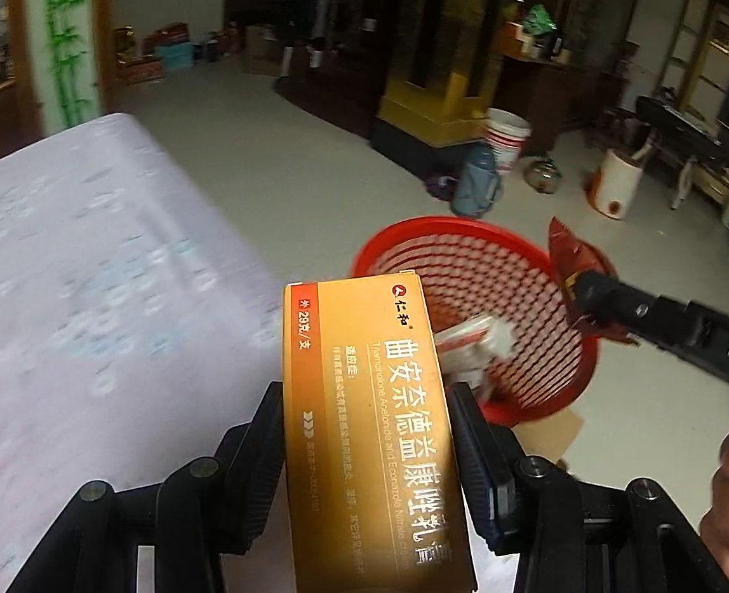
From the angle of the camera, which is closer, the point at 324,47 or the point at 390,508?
the point at 390,508

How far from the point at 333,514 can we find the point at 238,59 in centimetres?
457.5

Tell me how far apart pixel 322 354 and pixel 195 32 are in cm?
483.7

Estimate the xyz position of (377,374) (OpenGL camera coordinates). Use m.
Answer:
(0.004, -0.022, -0.111)

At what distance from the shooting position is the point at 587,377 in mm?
249

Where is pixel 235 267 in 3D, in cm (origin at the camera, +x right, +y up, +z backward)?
(-10.8, 2.4, -31.7)

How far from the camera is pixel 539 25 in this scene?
1.596m

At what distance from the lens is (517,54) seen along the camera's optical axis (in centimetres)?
169.1

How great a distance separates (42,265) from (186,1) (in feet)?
14.939

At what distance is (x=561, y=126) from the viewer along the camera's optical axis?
8.123ft

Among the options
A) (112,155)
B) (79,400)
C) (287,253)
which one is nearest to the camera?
(79,400)

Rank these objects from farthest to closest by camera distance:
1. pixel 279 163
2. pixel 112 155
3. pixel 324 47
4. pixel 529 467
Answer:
pixel 324 47 → pixel 279 163 → pixel 112 155 → pixel 529 467

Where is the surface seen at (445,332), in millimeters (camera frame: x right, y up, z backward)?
(74, -33, -352)

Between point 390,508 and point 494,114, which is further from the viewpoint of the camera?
point 494,114

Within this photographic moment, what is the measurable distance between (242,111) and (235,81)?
0.849 meters

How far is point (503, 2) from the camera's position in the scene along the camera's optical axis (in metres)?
1.454

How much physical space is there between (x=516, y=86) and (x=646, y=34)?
3.087 metres

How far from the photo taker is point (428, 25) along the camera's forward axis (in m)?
1.573

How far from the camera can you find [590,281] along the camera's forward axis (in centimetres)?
16.1

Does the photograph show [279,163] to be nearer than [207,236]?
No

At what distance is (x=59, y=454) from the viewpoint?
0.604ft

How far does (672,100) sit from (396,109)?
393.9 cm

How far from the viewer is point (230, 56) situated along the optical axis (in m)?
3.640
